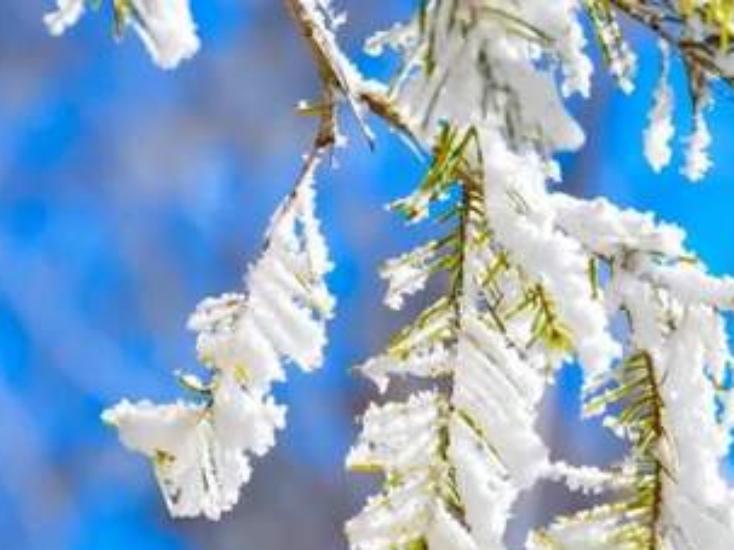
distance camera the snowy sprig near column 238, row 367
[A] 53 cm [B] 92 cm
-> A
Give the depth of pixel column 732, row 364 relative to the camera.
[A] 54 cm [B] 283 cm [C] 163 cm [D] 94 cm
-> A
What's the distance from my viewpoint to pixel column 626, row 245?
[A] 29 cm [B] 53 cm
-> B
